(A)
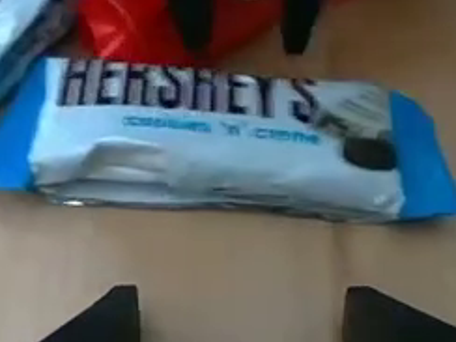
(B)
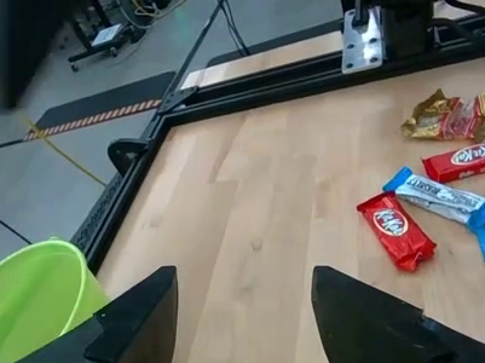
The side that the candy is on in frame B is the right.
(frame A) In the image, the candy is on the left.
